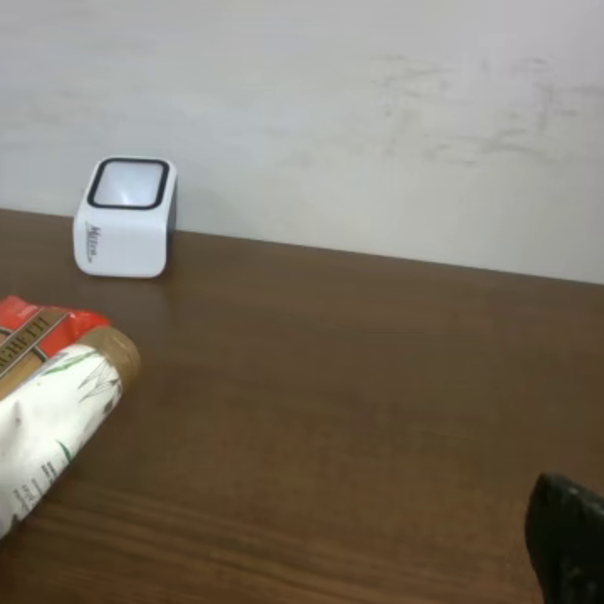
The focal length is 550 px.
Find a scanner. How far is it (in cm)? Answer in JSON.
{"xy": [126, 215], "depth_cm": 52.2}
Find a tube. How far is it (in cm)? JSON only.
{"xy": [47, 421], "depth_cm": 30.1}
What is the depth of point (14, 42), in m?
0.59
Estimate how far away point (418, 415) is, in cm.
38.3
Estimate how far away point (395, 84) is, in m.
0.54
